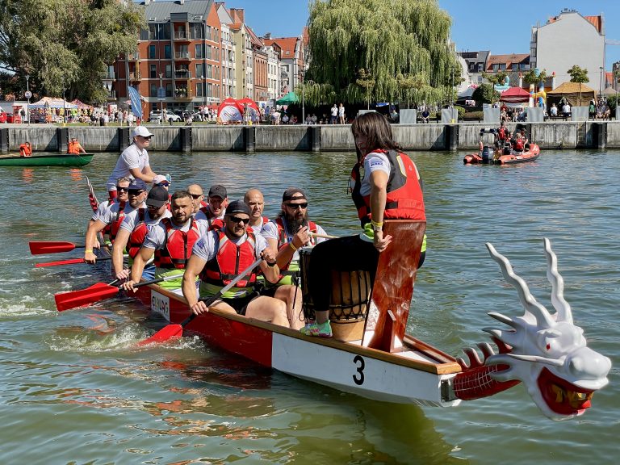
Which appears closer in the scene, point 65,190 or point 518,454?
point 518,454

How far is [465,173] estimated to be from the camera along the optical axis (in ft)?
89.6

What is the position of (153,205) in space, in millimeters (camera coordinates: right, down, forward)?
(-1768, -306, 8789)

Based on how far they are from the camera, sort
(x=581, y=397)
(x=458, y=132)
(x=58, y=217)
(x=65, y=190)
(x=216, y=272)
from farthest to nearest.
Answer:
(x=458, y=132) > (x=65, y=190) > (x=58, y=217) > (x=216, y=272) > (x=581, y=397)

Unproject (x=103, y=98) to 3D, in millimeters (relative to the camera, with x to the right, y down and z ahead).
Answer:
(-16078, -10414, 60531)

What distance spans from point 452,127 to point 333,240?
109ft

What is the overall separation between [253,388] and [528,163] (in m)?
26.3

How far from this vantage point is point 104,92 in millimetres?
60438

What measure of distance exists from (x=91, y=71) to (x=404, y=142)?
2919 centimetres

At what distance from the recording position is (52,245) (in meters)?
12.0

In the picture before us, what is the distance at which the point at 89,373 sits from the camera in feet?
23.5

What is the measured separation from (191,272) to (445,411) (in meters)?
2.54

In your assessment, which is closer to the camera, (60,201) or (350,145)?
(60,201)

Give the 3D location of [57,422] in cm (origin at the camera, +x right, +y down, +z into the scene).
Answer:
(-197, 148, 605)

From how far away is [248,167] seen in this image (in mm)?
30828

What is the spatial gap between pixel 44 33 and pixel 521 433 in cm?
5410

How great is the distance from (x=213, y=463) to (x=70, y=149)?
27.1 m

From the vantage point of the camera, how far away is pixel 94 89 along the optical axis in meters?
58.4

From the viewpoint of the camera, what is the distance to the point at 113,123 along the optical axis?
167 ft

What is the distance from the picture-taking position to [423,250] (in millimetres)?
5512

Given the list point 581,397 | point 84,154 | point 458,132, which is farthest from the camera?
point 458,132

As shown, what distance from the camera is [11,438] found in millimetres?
5777

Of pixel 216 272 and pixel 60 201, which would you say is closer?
pixel 216 272
